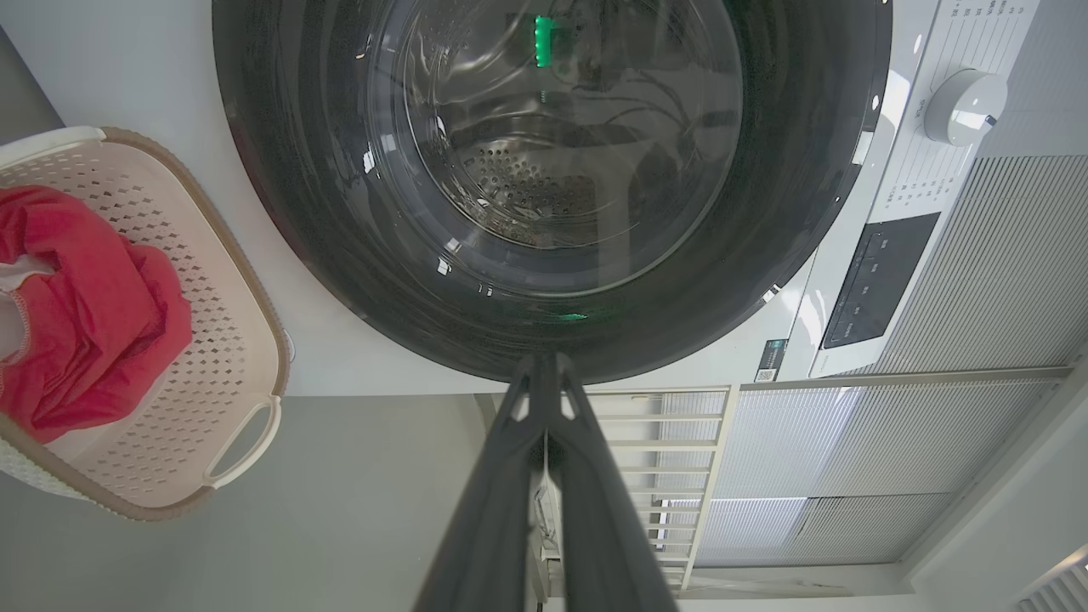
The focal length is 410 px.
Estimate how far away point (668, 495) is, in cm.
225.1
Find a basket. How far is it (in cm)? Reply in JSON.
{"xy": [138, 464], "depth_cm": 38.2}
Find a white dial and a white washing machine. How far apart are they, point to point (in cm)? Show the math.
White dial: at (965, 109), depth ~ 35.1 cm
White washing machine: at (632, 185), depth ~ 40.7 cm
Gap in the image plane ~ 29.8 cm
Depth gap = 40.7 - 35.1 = 5.6 cm
Straight-line distance = sqrt(gap in the image plane**2 + depth gap**2) = sqrt(29.8**2 + 5.6**2) = 30.3 cm
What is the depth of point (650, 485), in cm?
227.0
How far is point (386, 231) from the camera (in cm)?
39.3
